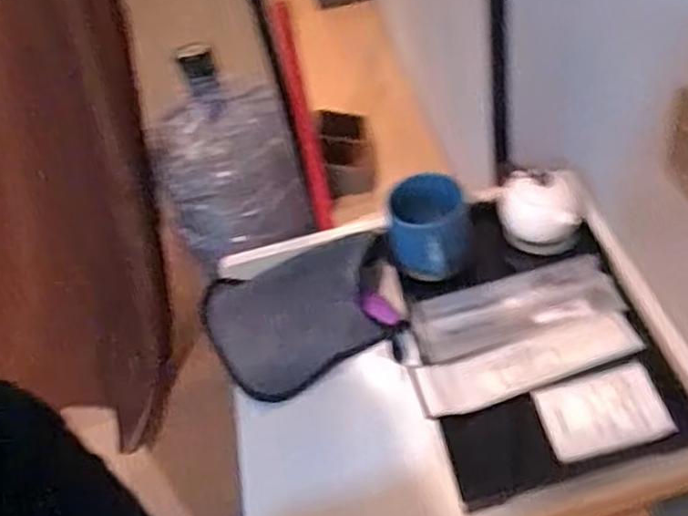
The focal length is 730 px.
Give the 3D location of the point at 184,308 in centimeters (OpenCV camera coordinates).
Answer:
(-21.9, 6.9, 104.7)

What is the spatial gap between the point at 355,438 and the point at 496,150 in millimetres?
354

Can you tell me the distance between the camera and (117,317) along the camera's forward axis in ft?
3.377

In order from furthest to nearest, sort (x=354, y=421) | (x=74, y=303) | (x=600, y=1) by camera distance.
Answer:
(x=74, y=303) → (x=600, y=1) → (x=354, y=421)

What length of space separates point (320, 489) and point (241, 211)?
1.431 ft

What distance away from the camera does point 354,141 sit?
3.191ft

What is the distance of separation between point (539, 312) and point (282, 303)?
24.8cm

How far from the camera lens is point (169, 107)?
36.05 inches

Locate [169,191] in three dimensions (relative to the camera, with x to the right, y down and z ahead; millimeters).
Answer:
(-214, -82, 927)

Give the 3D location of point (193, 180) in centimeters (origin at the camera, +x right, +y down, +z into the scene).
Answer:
(-18.1, -9.6, 90.9)

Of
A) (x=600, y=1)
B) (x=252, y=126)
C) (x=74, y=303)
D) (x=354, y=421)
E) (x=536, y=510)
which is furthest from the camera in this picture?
(x=74, y=303)

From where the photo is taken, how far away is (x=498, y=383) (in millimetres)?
604

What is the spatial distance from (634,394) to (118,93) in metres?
0.625

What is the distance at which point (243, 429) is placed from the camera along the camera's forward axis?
2.109ft

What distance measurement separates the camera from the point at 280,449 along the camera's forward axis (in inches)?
24.50

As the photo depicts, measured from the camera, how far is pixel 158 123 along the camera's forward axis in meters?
0.925

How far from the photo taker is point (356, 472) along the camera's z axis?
59.2cm

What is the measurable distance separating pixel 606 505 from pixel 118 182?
0.677m

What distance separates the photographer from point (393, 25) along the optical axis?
1.118 m

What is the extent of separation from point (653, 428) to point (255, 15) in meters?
0.655

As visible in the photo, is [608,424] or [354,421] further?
[354,421]

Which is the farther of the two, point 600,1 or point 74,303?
point 74,303

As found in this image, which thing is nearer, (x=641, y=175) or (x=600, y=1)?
(x=641, y=175)
